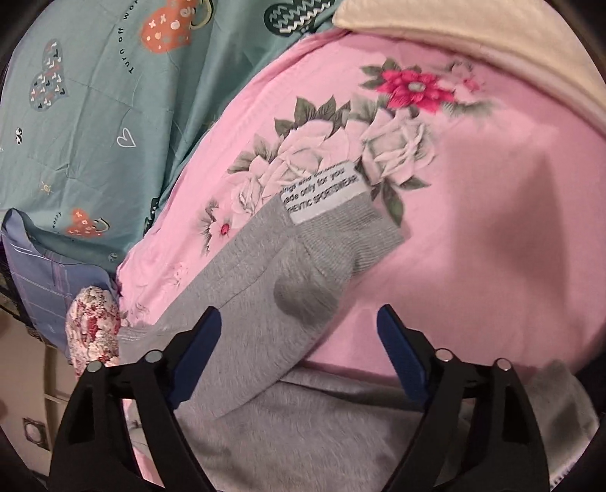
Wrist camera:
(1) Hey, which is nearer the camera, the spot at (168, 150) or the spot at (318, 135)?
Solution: spot at (318, 135)
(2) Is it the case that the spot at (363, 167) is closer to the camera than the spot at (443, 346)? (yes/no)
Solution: no
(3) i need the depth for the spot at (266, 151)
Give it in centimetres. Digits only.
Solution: 25.7
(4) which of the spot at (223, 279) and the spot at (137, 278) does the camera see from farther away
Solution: spot at (137, 278)
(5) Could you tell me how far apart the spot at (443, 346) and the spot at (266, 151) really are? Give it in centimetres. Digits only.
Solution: 25.8
